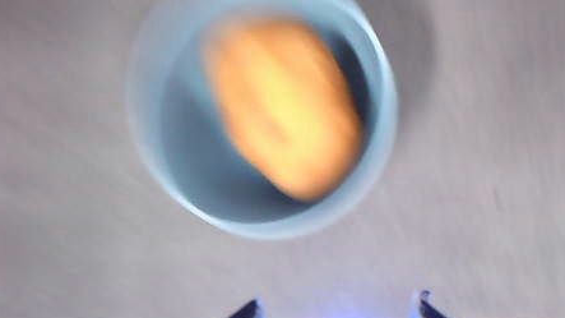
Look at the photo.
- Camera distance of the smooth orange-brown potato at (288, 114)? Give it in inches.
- 10.2 in
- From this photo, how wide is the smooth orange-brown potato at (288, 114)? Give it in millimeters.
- 62 mm
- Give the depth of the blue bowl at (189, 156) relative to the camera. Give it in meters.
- 0.287 m
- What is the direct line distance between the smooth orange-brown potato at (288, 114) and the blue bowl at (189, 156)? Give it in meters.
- 0.062 m
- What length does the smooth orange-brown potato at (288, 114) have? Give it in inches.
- 3.5 in
